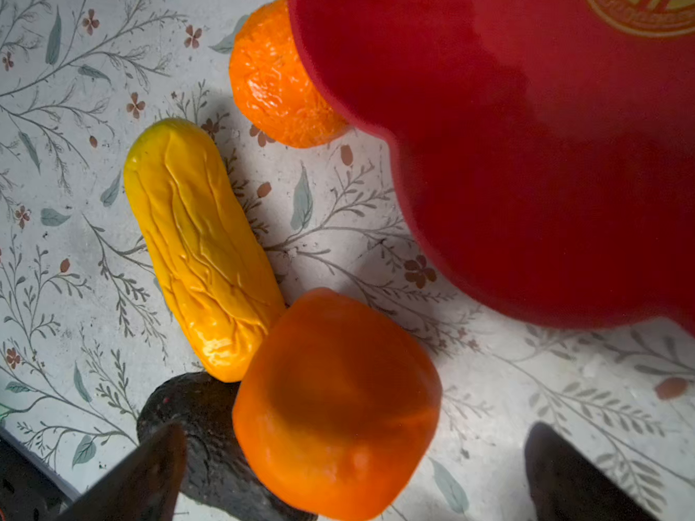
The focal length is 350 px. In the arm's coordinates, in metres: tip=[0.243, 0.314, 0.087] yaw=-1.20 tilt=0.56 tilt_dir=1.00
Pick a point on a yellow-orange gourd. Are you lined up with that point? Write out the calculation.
Yellow-orange gourd: at (198, 251)
Where the gripper would land: (370, 415)
Gap right in the picture ≈ -0.085 m
Gap up in the picture ≈ 0.046 m
Picture right, in the arm's axes = (cos(yaw), sin(yaw)) = (cos(-1.20), sin(-1.20)) = (0.362, -0.932)
Picture up, in the arm's axes = (-sin(yaw), cos(yaw)) = (0.932, 0.362)
Move = gap right × picture right + gap up × picture up = -0.085 × (0.362, -0.932) + 0.046 × (0.932, 0.362) = (0.012, 0.096) m
Target = tip + move = (0.243, 0.314) + (0.012, 0.096) = (0.255, 0.410) m
Distance to move = √(0.012² + 0.096²) = 0.097 m
Lined up (within 0.02 m)? 0.097 ≥ 0.02, so no
